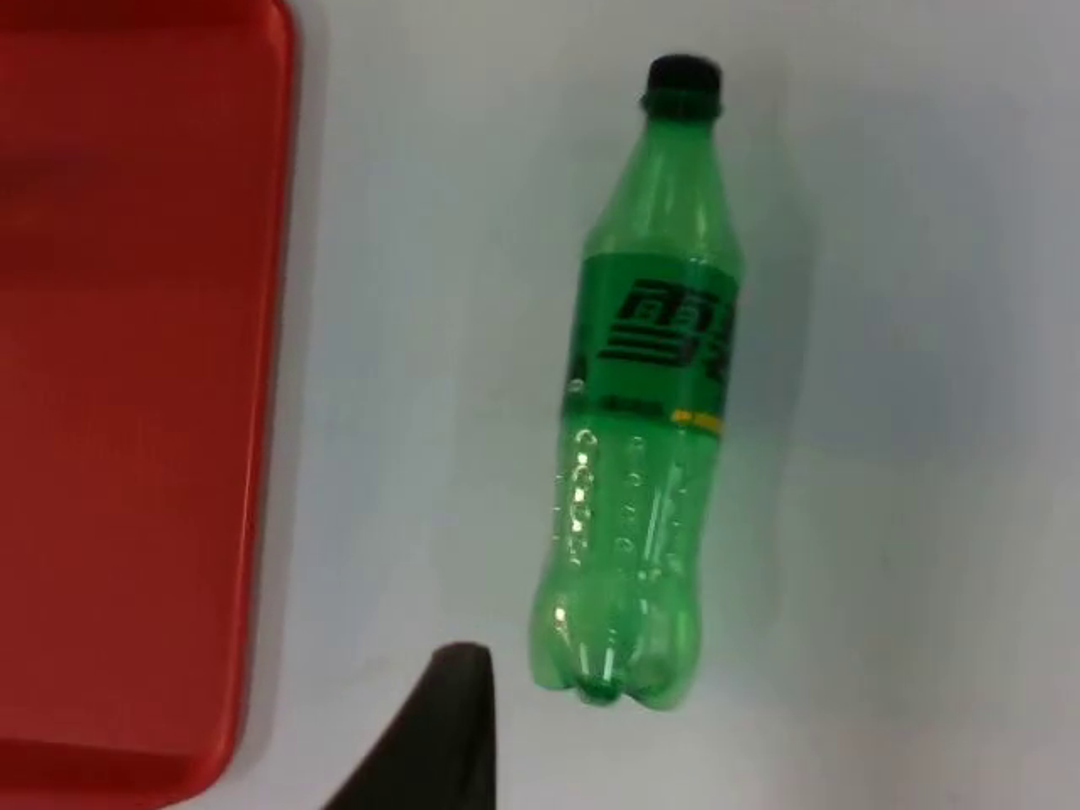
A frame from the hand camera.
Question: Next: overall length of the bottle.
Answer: 9.1 in

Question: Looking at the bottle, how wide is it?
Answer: 2.2 in

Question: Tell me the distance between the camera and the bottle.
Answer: 13.8 in

